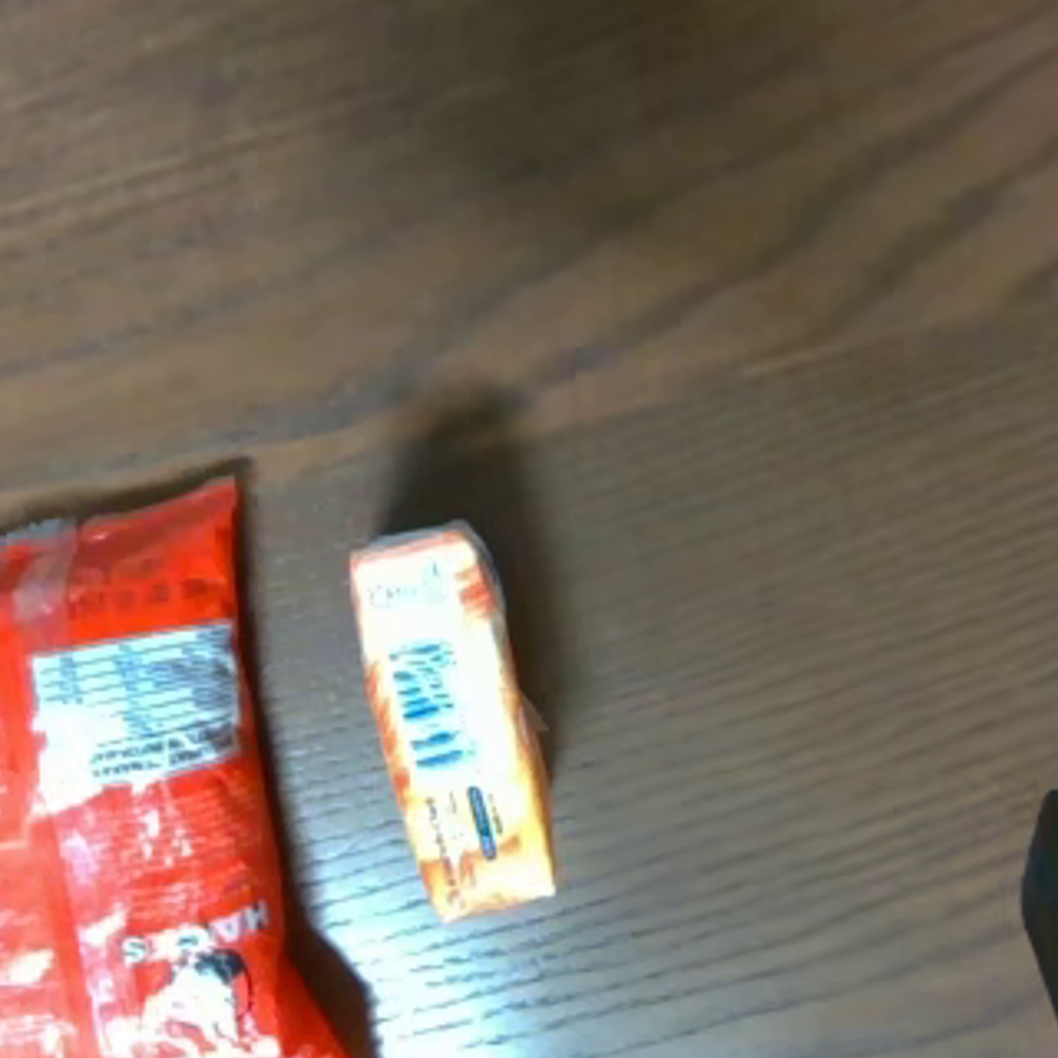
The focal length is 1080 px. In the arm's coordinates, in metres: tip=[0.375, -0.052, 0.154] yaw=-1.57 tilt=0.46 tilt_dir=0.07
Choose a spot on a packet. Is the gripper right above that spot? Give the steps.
Packet: at (444, 695)
Where the gripper would land: (482, 713)
Offset right in the image ~ -0.007 m
Offset up in the image ~ 0.003 m
Image right, in the arm's axes = (cos(yaw), sin(yaw)) = (cos(-1.57), sin(-1.57)) = (0.001, -1.000)
Image up, in the arm's axes = (-sin(yaw), cos(yaw)) = (1.000, 0.001)
Move = offset right * image right + offset up * image up = -0.007 * (0.001, -1.000) + 0.003 * (1.000, 0.001) = (0.003, 0.007) m
Target = tip + move = (0.375, -0.052) + (0.003, 0.007) = (0.378, -0.045) m
Distance to move = sqrt(0.003**2 + 0.007**2) = 0.008 m
Lined up (within 0.02 m)? 0.008 < 0.02, so yes
